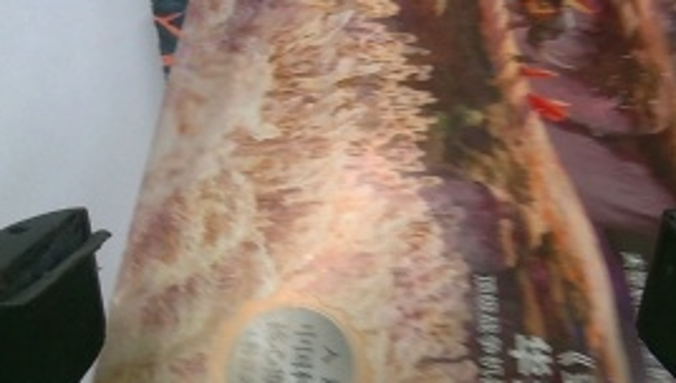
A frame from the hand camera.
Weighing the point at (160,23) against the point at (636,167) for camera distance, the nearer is the point at (636,167).
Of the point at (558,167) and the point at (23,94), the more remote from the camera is the point at (23,94).
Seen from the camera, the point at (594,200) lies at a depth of 0.126 metres.
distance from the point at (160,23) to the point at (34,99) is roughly 0.050 metres
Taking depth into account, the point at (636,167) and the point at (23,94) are 0.174 metres apart.
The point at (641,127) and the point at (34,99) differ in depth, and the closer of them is the point at (641,127).
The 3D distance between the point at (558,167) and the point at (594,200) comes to 0.011 metres.
